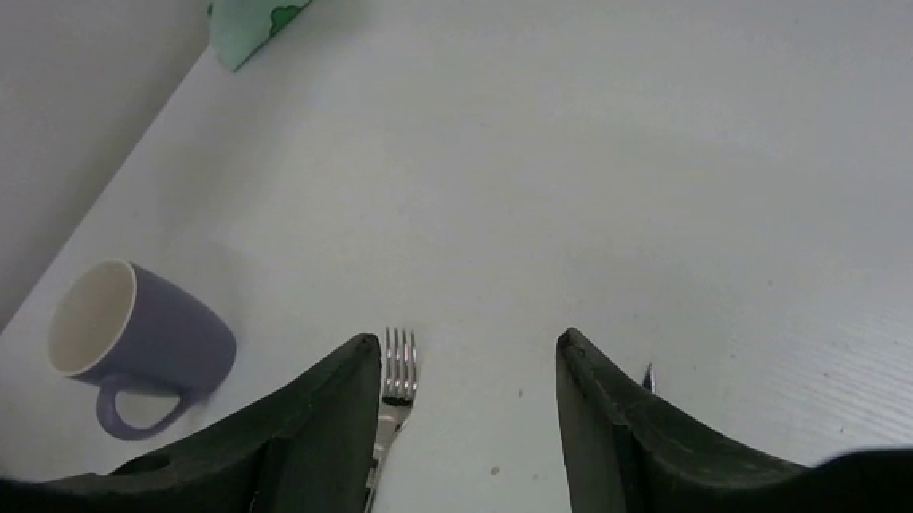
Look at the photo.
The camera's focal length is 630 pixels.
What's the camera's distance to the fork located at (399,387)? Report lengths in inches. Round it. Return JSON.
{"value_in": 16}
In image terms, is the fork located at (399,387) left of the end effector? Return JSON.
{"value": true}
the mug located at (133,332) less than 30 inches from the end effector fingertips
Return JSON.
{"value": true}
